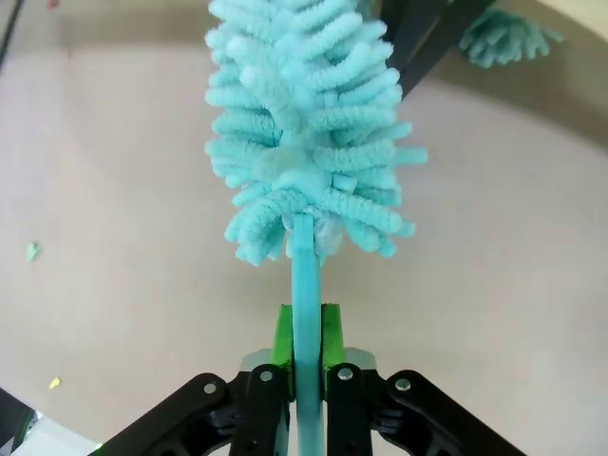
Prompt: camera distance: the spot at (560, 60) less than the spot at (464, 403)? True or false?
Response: true

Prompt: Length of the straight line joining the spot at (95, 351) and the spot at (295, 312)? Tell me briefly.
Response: Roughly 28 cm in a straight line.

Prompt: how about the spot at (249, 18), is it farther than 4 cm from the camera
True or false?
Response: true

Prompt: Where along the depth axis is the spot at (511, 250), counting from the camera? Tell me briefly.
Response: 23 cm or so.

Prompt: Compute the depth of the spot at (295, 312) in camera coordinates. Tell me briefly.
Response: I'd estimate 11 cm.

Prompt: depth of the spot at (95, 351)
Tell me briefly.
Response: About 28 cm.

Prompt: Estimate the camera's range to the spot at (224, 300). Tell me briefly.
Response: 26 cm or so.

